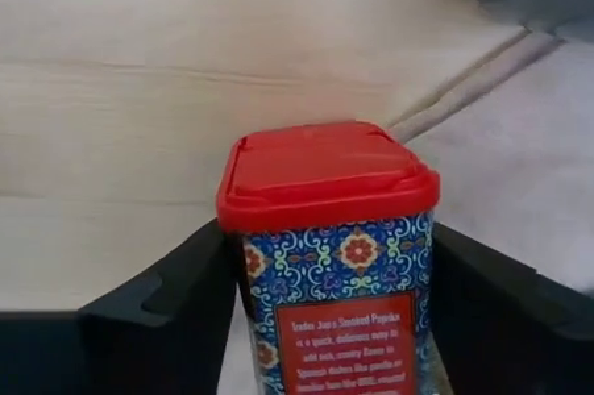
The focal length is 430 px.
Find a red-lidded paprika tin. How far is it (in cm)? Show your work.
Pixel: (327, 249)
Opposite edges: (243, 266), (431, 255)
Size in the image = √((431 − 243)² + (266 − 255)²) = 188 px
Actual size ≈ 3.7 cm
Depth = focal length × actual size ÷ size in the image = 430 × 3.7 ÷ 188 = 8.5 cm
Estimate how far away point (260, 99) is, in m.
0.138
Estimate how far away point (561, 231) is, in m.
0.162
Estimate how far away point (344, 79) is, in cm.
13.8
